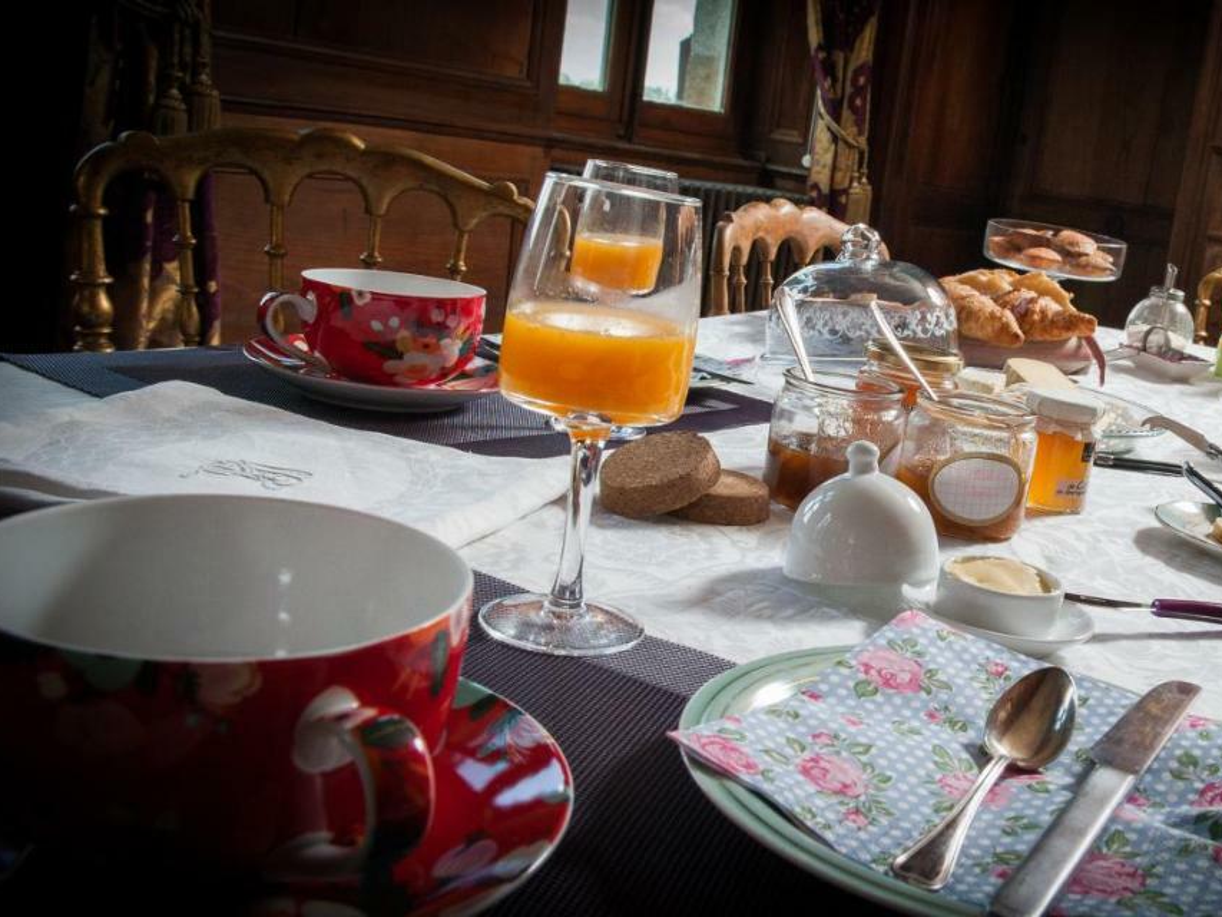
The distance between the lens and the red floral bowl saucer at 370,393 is 106.0 cm.
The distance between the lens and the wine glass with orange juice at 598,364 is 80.5 cm.
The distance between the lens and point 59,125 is 181.4 cm.
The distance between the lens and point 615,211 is 79.0 cm.
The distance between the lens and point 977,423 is 101.5 cm.
